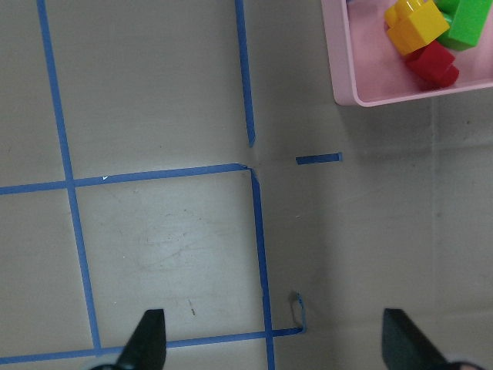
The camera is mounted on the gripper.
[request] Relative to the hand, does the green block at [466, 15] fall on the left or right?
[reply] Right.
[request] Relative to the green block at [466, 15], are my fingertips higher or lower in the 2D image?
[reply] Lower.
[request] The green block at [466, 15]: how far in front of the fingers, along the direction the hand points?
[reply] ~11.2 inches.
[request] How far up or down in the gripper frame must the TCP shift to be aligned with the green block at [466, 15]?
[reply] Up: 8.9 inches.
